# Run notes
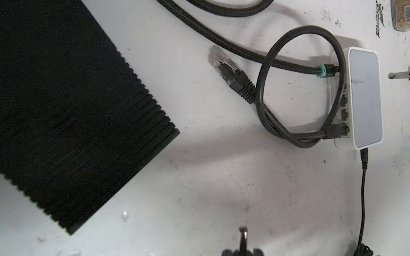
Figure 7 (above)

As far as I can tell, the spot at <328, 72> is 0.225 meters from the camera.
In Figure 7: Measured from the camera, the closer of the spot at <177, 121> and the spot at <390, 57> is the spot at <177, 121>.
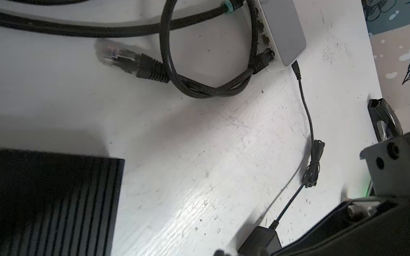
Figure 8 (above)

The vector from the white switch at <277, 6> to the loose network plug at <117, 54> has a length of 0.176 meters.
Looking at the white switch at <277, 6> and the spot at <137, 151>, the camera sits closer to the spot at <137, 151>.
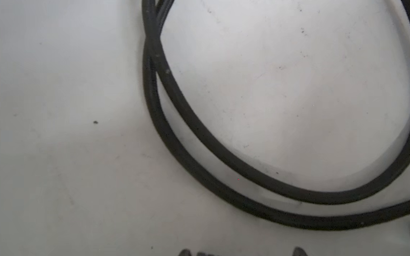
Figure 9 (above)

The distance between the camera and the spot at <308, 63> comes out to 0.134 meters.
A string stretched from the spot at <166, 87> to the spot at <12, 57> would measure 0.074 meters.
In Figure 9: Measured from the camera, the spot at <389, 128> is 0.129 meters away.
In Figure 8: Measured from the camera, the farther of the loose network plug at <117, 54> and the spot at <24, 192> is the loose network plug at <117, 54>.
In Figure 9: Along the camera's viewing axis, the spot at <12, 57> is 0.127 meters out.
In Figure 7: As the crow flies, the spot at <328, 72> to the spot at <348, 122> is 0.056 meters.
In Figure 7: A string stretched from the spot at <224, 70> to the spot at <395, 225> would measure 0.354 meters.
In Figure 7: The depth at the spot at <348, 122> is 0.238 meters.
